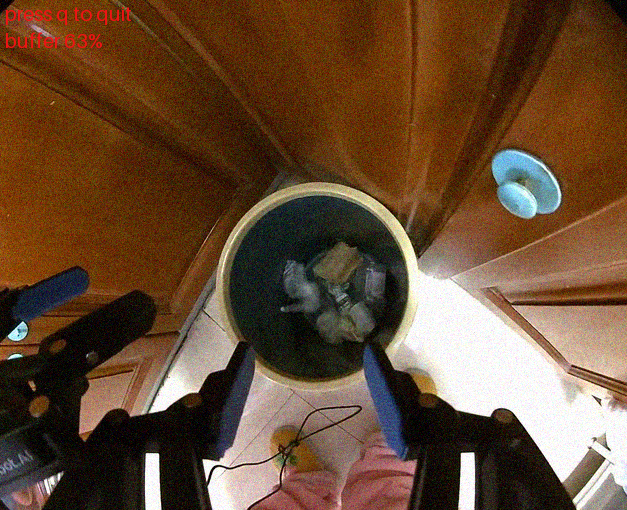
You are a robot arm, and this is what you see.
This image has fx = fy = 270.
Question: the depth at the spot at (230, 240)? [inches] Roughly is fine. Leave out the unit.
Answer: 12

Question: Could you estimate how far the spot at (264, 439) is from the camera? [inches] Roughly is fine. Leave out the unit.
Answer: 20

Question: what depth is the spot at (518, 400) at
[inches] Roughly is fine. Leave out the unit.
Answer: 15

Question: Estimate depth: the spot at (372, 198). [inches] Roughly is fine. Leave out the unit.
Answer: 12

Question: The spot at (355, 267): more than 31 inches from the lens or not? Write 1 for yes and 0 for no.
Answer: 0

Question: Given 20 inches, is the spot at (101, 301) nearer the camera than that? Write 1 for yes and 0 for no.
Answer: 1

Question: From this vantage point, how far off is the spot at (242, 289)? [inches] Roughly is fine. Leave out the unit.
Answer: 14

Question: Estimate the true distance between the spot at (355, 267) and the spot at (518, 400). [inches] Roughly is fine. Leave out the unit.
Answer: 18

